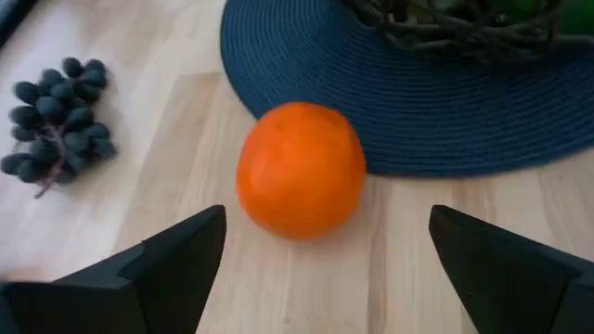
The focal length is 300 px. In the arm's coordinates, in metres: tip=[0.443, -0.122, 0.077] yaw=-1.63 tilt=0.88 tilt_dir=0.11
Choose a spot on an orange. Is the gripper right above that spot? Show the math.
Orange: at (301, 169)
Going straight down, the gripper lands at: (343, 268)
Error right in the image ≈ -0.014 m
Error up in the image ≈ 0.038 m
Image right, in the arm's axes = (cos(yaw), sin(yaw)) = (cos(-1.63), sin(-1.63)) = (-0.059, -0.998)
Image up, in the arm's axes = (-sin(yaw), cos(yaw)) = (0.998, -0.059)
Move = error right * image right + error up * image up = -0.014 * (-0.059, -0.998) + 0.038 * (0.998, -0.059) = (0.039, 0.012) m
Goal = tip + move = (0.443, -0.122) + (0.039, 0.012) = (0.482, -0.110) m
Length of the move = sqrt(0.039^2 + 0.012^2) = 0.041 m
Lined up (within 0.02 m)? 0.041 >= 0.02, so no
